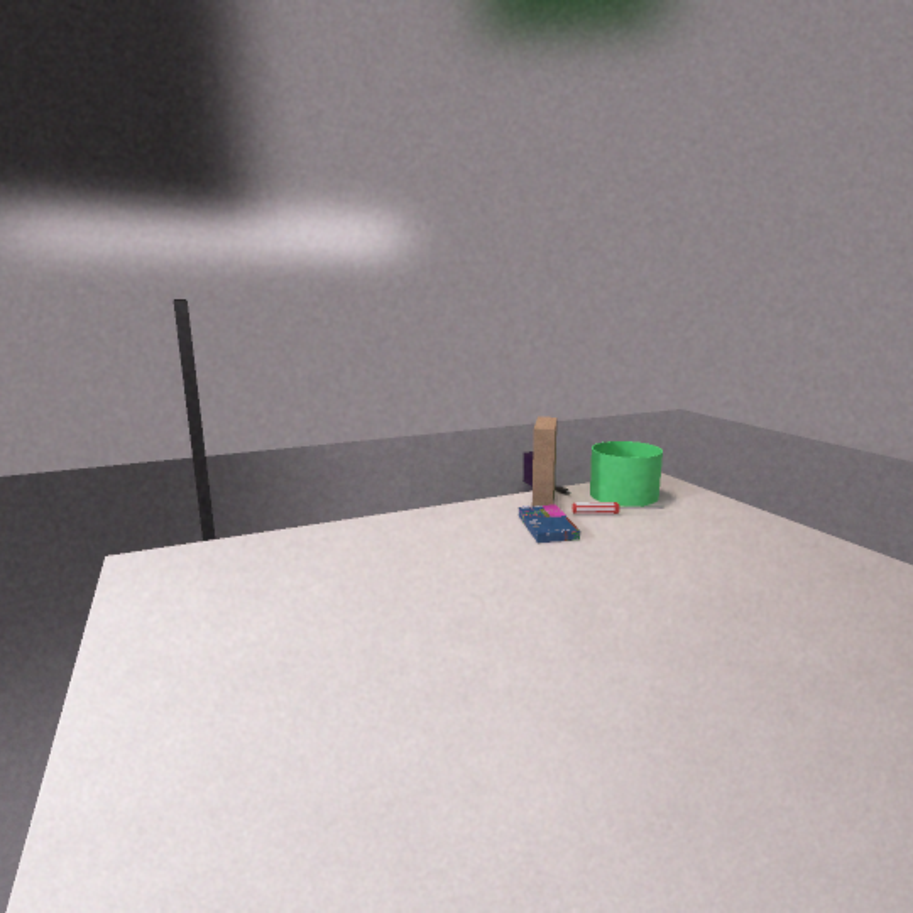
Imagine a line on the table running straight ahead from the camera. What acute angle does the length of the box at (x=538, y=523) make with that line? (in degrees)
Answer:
8
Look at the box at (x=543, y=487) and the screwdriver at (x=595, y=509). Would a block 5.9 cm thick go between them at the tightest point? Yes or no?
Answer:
No
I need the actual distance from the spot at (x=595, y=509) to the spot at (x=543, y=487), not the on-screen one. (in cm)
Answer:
9.4
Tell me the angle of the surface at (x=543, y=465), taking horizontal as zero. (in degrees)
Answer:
90
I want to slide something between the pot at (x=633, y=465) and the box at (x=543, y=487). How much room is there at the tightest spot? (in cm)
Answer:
6.4
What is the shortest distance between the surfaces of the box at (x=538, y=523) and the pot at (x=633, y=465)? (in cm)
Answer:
10.3
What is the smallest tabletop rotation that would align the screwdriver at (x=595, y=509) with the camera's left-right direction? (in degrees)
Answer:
2
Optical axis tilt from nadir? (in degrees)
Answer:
75
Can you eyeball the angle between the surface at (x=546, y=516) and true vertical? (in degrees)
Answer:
90
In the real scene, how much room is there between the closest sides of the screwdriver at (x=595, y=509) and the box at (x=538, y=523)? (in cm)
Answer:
2.4
